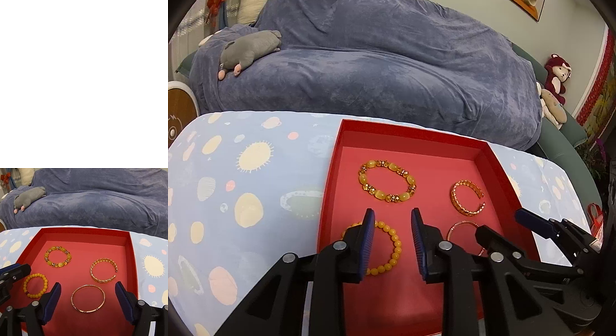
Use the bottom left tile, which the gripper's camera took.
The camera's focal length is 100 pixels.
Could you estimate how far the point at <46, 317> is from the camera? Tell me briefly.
It's 6.2 cm away.

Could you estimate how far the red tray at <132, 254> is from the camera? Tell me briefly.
It's 16.7 cm away.

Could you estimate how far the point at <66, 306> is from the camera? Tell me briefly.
It's 15.4 cm away.

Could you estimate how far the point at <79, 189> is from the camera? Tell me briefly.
It's 92.6 cm away.

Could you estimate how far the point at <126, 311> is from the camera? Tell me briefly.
It's 7.0 cm away.

